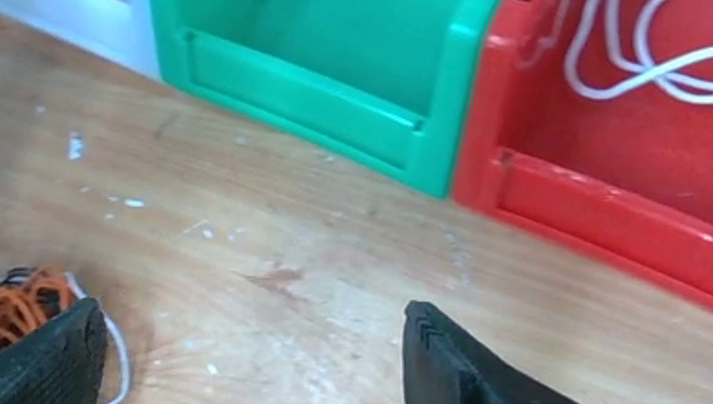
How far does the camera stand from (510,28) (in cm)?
21.8

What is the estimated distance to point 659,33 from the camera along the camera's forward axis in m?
0.28

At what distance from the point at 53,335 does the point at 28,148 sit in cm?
26.2

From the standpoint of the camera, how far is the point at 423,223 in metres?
0.30

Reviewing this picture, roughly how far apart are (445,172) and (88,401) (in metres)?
0.15

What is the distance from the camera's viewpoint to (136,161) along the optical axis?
0.34 meters

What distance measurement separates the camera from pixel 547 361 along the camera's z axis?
0.28 metres

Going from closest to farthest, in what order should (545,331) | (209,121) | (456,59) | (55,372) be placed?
(55,372) < (456,59) < (545,331) < (209,121)

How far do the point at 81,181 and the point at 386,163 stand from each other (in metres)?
0.15

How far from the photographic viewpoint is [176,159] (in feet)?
1.08

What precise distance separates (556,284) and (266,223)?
113mm

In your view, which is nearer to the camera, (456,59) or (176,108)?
(456,59)

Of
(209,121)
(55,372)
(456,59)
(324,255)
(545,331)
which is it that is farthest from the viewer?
(209,121)

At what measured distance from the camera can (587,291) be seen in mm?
277

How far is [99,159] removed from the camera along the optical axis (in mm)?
340

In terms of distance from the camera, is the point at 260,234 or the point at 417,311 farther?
the point at 260,234

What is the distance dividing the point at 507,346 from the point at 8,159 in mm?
238

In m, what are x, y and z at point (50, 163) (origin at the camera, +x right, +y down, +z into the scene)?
(-0.140, -0.017, 0.347)

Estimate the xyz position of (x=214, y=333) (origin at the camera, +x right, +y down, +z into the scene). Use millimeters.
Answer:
(-57, 53, 311)

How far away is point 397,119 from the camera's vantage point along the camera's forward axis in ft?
0.84

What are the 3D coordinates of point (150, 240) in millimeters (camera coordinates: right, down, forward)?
(-87, 16, 326)

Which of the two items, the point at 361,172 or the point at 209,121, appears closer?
the point at 361,172

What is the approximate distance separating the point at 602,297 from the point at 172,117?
0.19 metres
